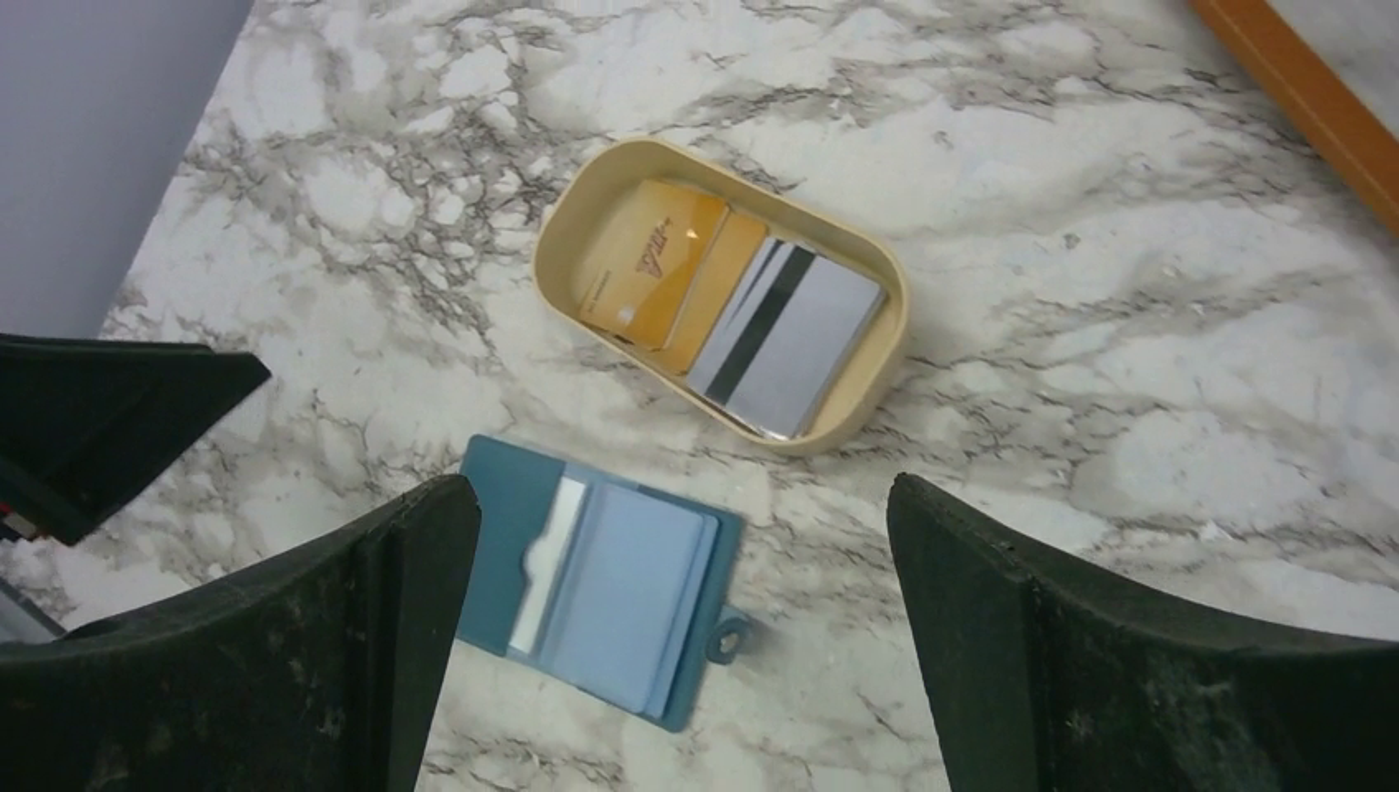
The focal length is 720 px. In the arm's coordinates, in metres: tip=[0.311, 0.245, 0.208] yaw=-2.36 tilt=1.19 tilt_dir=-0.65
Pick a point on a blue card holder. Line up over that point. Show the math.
Blue card holder: at (604, 553)
Where the gripper would land: (842, 556)
Error right in the image ≈ -0.115 m
Error up in the image ≈ 0.005 m
Image right, in the arm's axes = (cos(yaw), sin(yaw)) = (cos(-2.36), sin(-2.36)) = (-0.710, -0.704)
Image up, in the arm's axes = (-sin(yaw), cos(yaw)) = (0.704, -0.710)
Move = error right × image right + error up × image up = -0.115 × (-0.710, -0.704) + 0.005 × (0.704, -0.710) = (0.085, 0.077) m
Goal = tip + move = (0.311, 0.245) + (0.085, 0.077) = (0.396, 0.322) m
Distance to move = √(0.085² + 0.077²) = 0.115 m
Lined up already (within 0.02 m)? 0.115 ≥ 0.02, so no
